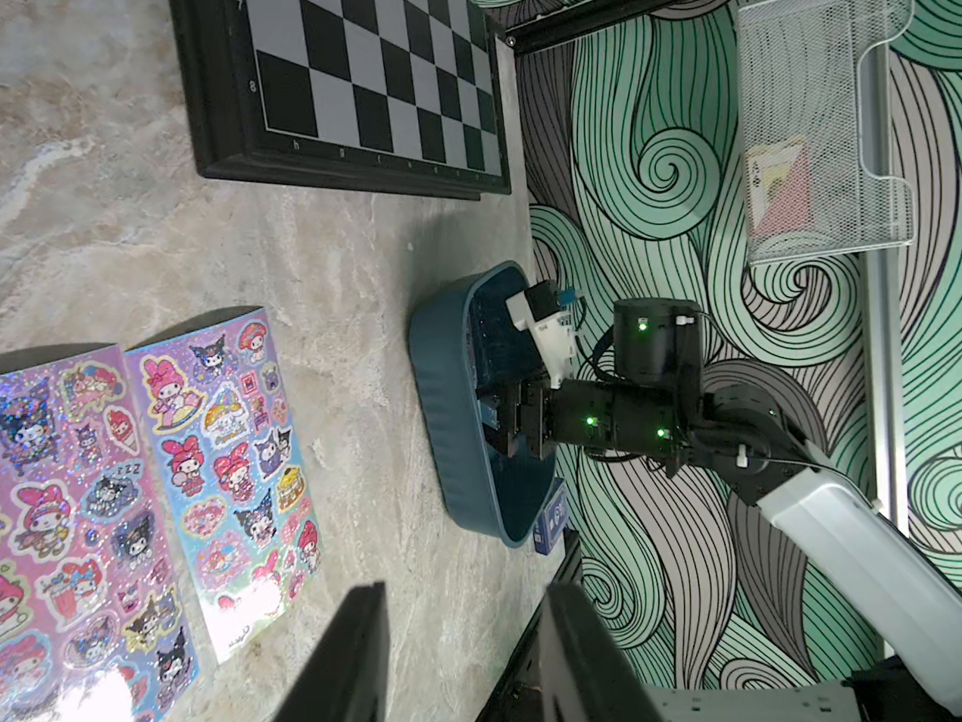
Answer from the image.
Move the jaws to point at the chessboard at pixel (336,52): how far each way?
Left by 86 millimeters and up by 81 millimeters
Moving forward 620 millimeters along where it's aimed, does the hand stay short of the chessboard at pixel (336,52)? Answer yes or no.
No
